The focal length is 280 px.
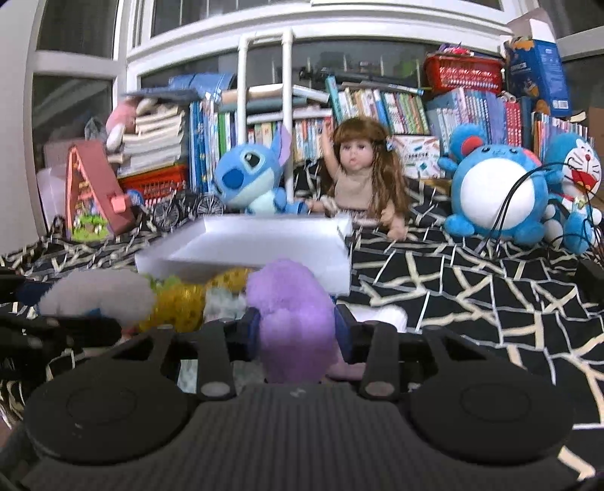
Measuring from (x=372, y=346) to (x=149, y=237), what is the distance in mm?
587

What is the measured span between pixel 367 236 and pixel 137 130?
650 millimetres

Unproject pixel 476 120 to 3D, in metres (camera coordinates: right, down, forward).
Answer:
(0.434, -0.291, 0.538)

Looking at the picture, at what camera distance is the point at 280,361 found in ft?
0.370

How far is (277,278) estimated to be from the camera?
0.135 m

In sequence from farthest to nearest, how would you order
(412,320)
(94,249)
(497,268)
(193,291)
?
1. (94,249)
2. (497,268)
3. (412,320)
4. (193,291)

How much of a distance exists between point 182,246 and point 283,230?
187 mm

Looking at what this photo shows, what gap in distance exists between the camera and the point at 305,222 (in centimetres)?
51.2

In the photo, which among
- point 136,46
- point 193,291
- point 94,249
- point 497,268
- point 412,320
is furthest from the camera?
point 136,46

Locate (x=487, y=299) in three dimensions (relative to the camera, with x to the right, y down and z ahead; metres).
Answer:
(0.221, 0.068, 0.270)

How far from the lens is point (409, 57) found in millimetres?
725

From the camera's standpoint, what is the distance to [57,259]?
1.440ft

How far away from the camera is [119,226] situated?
0.583 m

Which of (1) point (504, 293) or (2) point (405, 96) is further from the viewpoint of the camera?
(2) point (405, 96)

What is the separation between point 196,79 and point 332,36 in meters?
0.441

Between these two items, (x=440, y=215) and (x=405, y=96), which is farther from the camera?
(x=405, y=96)

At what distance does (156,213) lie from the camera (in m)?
0.623

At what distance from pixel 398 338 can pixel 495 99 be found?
73.7cm

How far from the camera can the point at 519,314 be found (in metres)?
0.230

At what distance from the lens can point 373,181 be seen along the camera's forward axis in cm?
51.0

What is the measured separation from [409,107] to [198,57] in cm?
67.7

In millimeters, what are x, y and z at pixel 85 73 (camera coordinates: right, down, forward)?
(-685, -540, 586)

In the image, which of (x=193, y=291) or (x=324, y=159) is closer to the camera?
(x=193, y=291)
